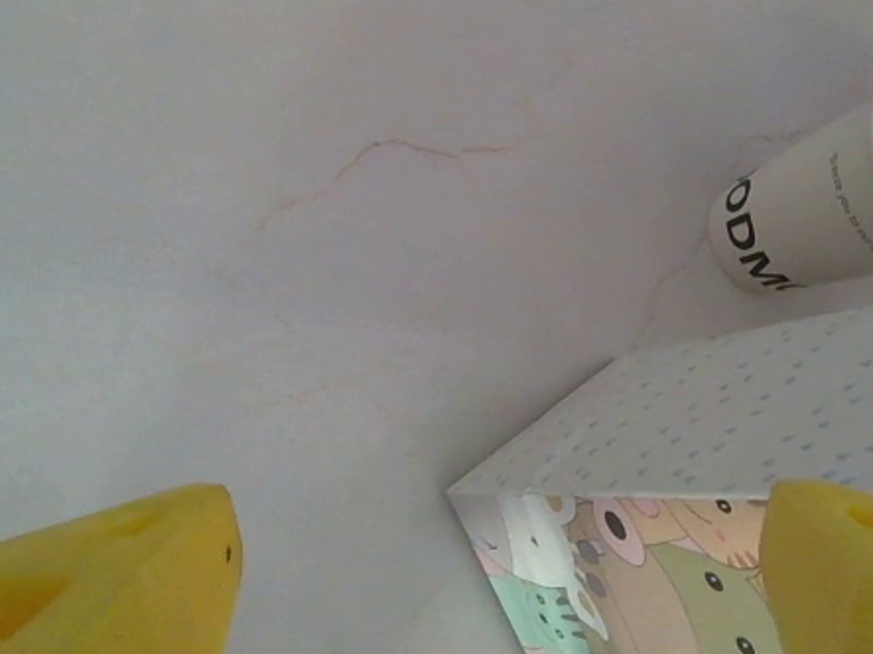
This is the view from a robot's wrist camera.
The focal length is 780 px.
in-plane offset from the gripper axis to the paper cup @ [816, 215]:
right: 14.8 cm, then down: 7.4 cm
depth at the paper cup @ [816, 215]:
35.5 cm
